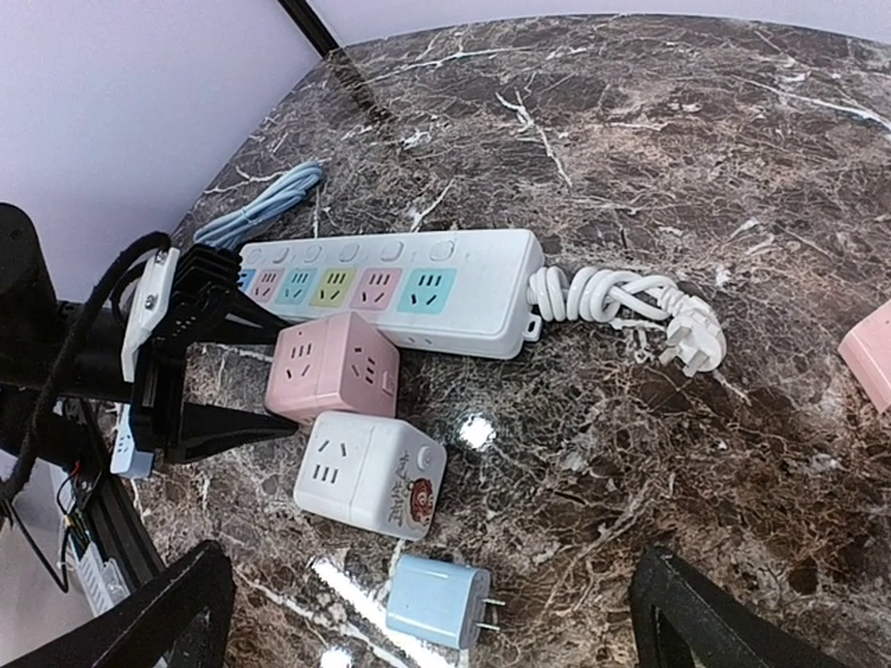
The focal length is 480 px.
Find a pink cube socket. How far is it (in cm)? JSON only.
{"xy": [336, 362], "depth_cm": 26.2}
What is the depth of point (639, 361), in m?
0.244
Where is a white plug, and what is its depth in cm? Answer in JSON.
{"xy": [372, 472], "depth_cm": 21.8}
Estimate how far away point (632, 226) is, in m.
0.286
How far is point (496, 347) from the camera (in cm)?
26.7
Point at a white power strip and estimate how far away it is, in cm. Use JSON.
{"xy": [440, 291], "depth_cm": 29.2}
